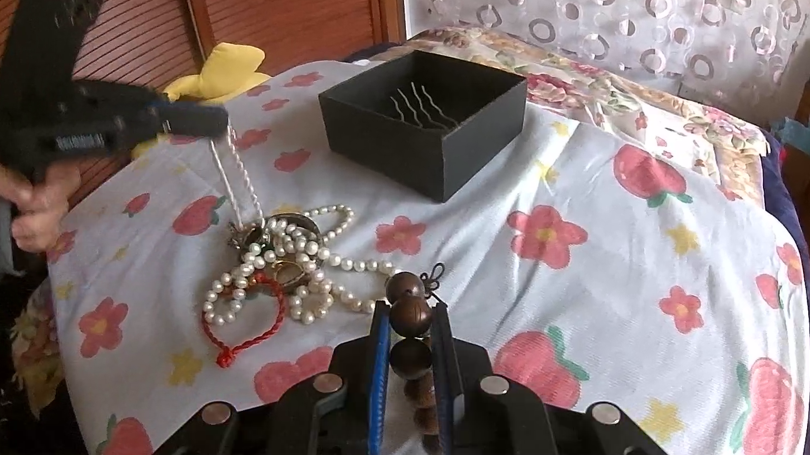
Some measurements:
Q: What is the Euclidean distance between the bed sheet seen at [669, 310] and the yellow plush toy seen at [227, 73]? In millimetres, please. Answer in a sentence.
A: Measured in 3D, the distance from the bed sheet seen at [669, 310] to the yellow plush toy seen at [227, 73] is 807 millimetres.
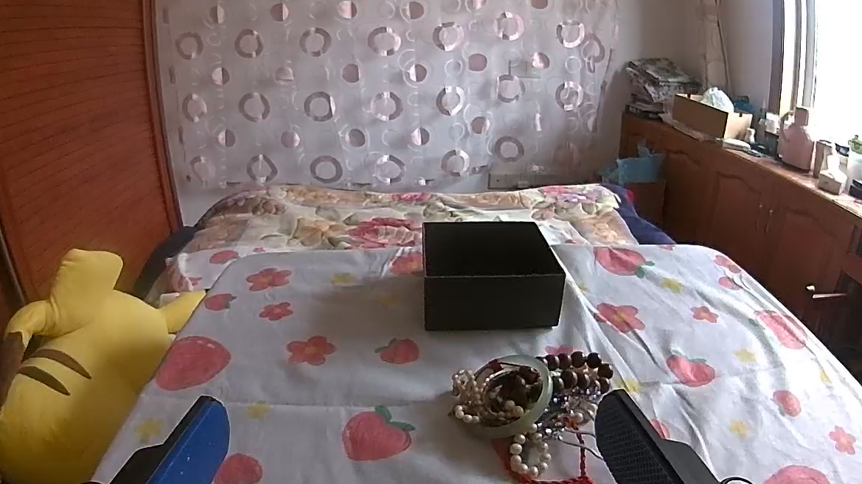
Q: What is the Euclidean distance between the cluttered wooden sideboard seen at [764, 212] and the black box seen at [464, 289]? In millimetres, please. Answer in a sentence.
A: Measured in 3D, the distance from the cluttered wooden sideboard seen at [764, 212] to the black box seen at [464, 289] is 1544 millimetres.
